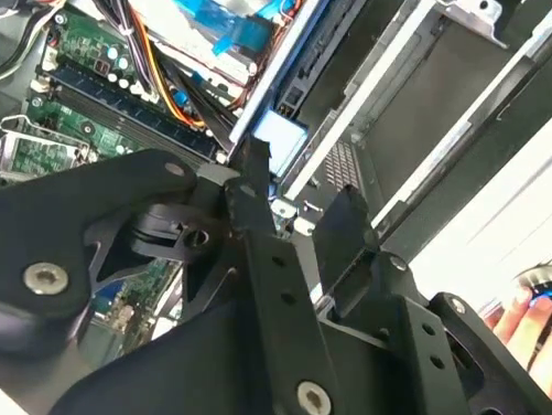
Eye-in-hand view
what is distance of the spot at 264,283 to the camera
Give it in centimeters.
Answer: It's 8.4 centimeters away.
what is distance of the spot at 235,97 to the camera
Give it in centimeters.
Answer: It's 29.2 centimeters away.
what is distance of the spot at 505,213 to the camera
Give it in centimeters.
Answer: It's 39.8 centimeters away.
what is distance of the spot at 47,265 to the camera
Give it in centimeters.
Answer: It's 7.0 centimeters away.
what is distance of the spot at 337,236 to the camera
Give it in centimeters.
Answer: It's 14.4 centimeters away.
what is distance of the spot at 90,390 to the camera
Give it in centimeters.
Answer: It's 6.0 centimeters away.
